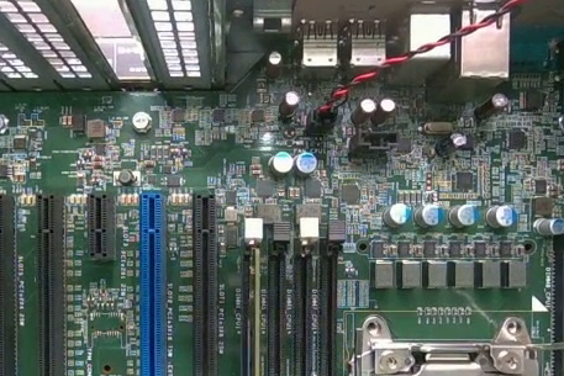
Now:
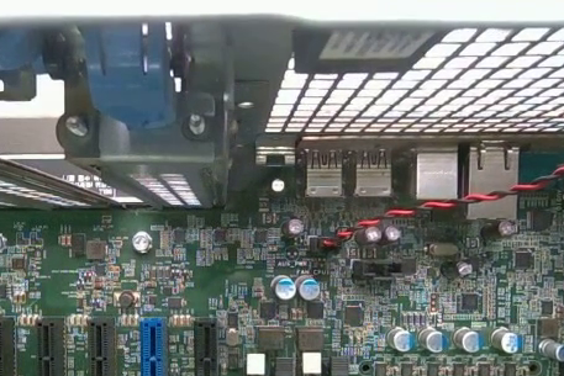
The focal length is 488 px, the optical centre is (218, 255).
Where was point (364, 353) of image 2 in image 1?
[361, 231]
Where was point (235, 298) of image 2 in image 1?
[233, 177]
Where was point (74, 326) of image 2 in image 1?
[74, 205]
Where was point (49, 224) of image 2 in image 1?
[51, 106]
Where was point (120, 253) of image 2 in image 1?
[120, 133]
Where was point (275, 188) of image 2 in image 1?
[273, 60]
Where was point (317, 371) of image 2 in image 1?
[315, 235]
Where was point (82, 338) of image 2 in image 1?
[81, 217]
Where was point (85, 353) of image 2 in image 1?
[84, 232]
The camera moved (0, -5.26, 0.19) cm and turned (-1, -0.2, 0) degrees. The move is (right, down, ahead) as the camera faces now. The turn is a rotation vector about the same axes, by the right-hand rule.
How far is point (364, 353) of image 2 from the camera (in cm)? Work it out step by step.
In image 1: (361, 231)
Lens distortion: small
Without the rotation = (361, 231) rotated by (1, 0.2, 0) degrees = (363, 222)
Parallax in y = 222 - 353 = -131 px
Pixels from centre = 222 - 255 = -33 px
Depth = (focal length * move down - pixels from centre * move ahead) / parallax = (488 * (-5.26) - (-33) * 0.19) / (-131) = (-2566.88 - (-6.27)) / (-131) = -2560.61 / (-131) = 19.5 cm
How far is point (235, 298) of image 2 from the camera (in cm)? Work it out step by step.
In image 1: (233, 177)
Lens distortion: small
Without the rotation = (233, 177) rotated by (1, 0.2, 0) degrees = (235, 168)
Parallax in y = 168 - 298 = -130 px
Pixels from centre = 168 - 255 = -87 px
Depth = (focal length * move down - pixels from centre * move ahead) / parallax = (488 * (-5.26) - (-87) * 0.19) / (-130) = (-2566.88 - (-16.53)) / (-130) = -2550.35 / (-130) = 19.6 cm
